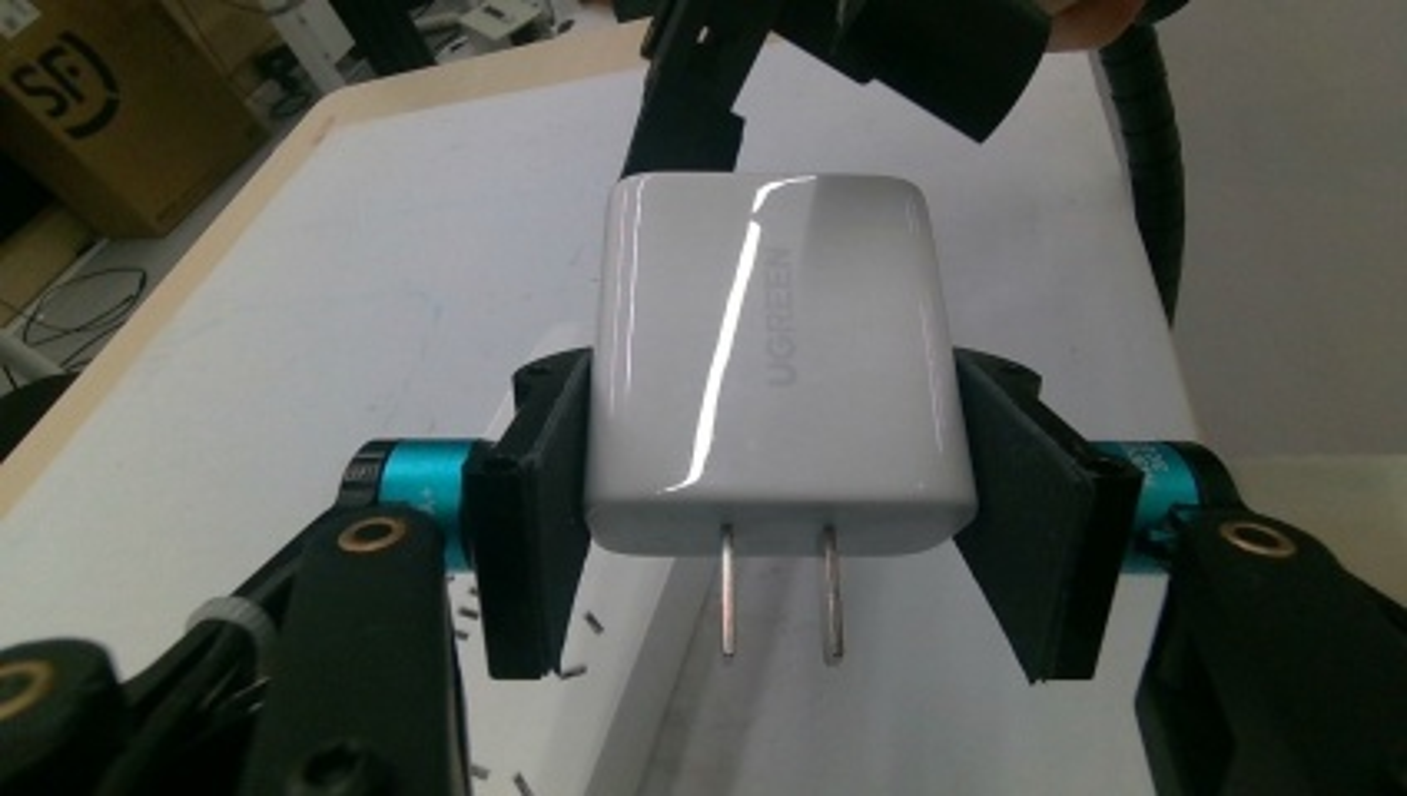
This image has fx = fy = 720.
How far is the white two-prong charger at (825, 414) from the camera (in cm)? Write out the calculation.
Physical size ~ 4.2 cm
Endpoints: (592, 414), (960, 414)
Size in pixels = 960 - 592 = 368 px
Depth = focal length * physical size / size in pixels = 720 * 4.2 / 368 = 8.2 cm
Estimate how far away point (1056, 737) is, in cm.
17.5
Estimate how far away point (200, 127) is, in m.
2.202
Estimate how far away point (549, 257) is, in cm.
35.7
